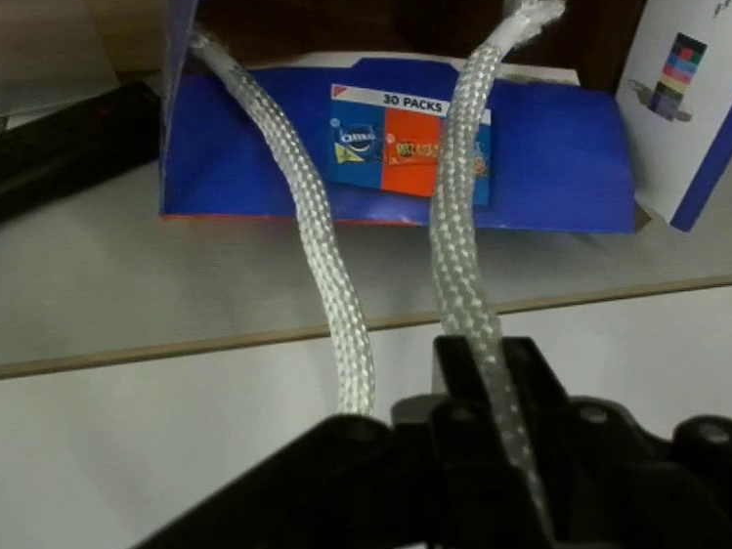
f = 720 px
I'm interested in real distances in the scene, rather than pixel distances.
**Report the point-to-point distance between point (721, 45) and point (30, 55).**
42.0 cm

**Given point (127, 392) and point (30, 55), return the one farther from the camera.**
point (30, 55)

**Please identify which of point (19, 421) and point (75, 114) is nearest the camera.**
point (19, 421)

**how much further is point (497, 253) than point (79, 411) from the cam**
8.9 cm

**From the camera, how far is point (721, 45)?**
32.6 cm

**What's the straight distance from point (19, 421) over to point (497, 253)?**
27.3 cm

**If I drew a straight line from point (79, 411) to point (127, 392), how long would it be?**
2.3 cm

